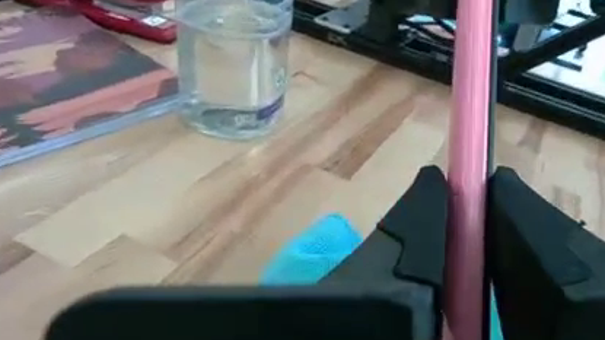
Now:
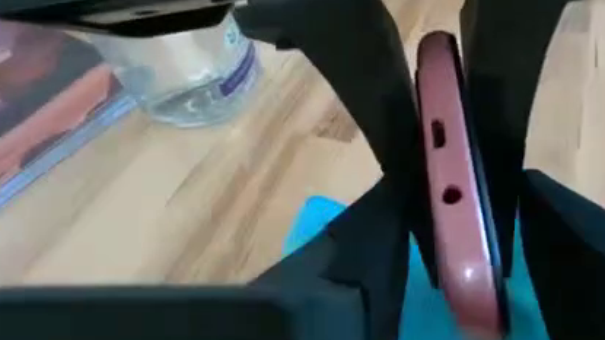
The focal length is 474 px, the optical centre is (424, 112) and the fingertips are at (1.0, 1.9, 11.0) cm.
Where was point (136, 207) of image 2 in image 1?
[162, 185]
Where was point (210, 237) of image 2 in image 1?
[218, 222]
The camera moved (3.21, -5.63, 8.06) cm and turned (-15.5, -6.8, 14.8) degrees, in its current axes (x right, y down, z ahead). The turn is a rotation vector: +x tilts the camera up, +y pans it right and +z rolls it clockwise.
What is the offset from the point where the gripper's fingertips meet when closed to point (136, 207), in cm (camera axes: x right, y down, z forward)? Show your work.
Same point in image 1: (162, 185)
Lens distortion: small
With the camera's turn undone = (162, 185) rotated by (15.5, 6.8, -14.8) degrees = (244, 110)
Disparity in x = 244 - 136 = 108 px
Pixels from centre = 244 - 424 = -180 px
Depth = (focal length * move right - pixels from centre * move ahead) / disparity = (474 * 3.21 - (-180) * 8.06) / 108 = (1521.54 - (-1450.8)) / 108 = 2972.34 / 108 = 27.5 cm
Right of the camera ~ -16.9 cm
Down from the camera ~ 5.6 cm
From the fingertips = (right, down, depth) - fingertips = (-16.9, 5.6, 27.5) - (1.0, 1.9, 11.0) = (-17.9, 3.7, 16.5) cm
Is that point where the fingertips would close? no
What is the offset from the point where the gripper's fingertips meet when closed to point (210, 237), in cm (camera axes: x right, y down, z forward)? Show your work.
Same point in image 1: (218, 222)
Lens distortion: small
With the camera's turn undone = (218, 222) rotated by (15.5, 6.8, -14.8) degrees = (304, 129)
Disparity in y = 129 - 237 = -108 px
Pixels from centre = 129 - 112 = 17 px
Depth = (focal length * move down - pixels from centre * move ahead) / disparity = (474 * (-5.63) - 17 * 8.06) / (-108) = (-2668.62 - 137.02) / (-108) = -2805.64 / (-108) = 26.0 cm
Right of the camera = (x - centre x) * depth / focal length = (210 - 424) * 26.0 / 474 = -11.7 cm
Down from the camera = (y - centre y) * depth / focal length = (237 - 112) * 26.0 / 474 = 6.9 cm
From the fingertips = (right, down, depth) - fingertips = (-11.7, 6.9, 26.0) - (1.0, 1.9, 11.0) = (-12.7, 5.0, 15.0) cm
Is that point where the fingertips would close? no
